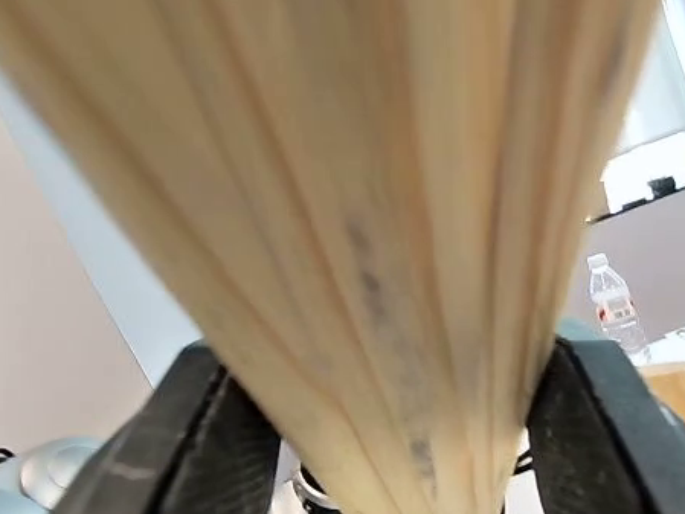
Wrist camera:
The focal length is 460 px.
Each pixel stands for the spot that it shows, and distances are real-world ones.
How far from the spot at pixel column 325, row 401 is the spot at pixel column 179, row 395? Roughly is fine. Tell me briefly.
Answer:
The distance is about 2 centimeters.
The spot at pixel column 435, row 459 — depth? Roughly is fine. Tell me briefly.
Answer:
Its depth is about 7 centimeters.
Compute the depth of the spot at pixel column 179, row 395 in camera coordinates. Roughly is fine. Tell me briefly.
Answer:
I'd estimate 6 centimeters.
Where along the depth axis is the spot at pixel column 403, row 394, counting from the camera? Roughly is fine. Answer in a sentence.
Answer:
The camera is 6 centimeters from the spot at pixel column 403, row 394.
